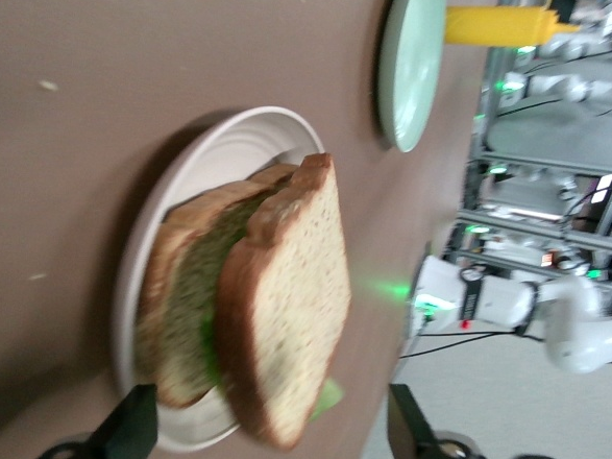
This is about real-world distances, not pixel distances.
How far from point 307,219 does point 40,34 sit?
12.3cm

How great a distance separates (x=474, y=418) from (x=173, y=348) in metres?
1.246

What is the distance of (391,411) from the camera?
0.459 ft

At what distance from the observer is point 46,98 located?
138 mm

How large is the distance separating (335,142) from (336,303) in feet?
0.576

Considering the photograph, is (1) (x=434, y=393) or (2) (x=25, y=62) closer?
(2) (x=25, y=62)

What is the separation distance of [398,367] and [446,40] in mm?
812

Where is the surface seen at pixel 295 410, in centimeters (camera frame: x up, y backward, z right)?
(-8.6, -19.0, -0.5)

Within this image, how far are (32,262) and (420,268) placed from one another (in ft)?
3.088

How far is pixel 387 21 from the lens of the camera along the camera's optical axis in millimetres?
417

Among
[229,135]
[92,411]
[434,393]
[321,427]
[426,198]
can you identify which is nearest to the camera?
[92,411]

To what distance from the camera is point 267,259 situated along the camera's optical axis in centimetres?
16.3

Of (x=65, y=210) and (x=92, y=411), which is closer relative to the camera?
(x=65, y=210)

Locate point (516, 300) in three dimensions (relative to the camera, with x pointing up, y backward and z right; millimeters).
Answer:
(-163, -920, 480)

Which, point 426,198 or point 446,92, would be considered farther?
point 426,198

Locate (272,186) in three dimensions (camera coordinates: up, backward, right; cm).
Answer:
(2.5, -23.9, -2.0)

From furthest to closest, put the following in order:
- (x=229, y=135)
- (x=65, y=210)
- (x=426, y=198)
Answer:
1. (x=426, y=198)
2. (x=229, y=135)
3. (x=65, y=210)

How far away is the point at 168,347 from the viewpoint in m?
0.180

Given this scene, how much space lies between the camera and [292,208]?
18.9 centimetres

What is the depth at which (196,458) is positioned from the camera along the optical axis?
0.271 metres

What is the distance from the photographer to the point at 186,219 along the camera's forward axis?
0.189m

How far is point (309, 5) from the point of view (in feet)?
0.922

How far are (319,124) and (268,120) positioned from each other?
10.3cm
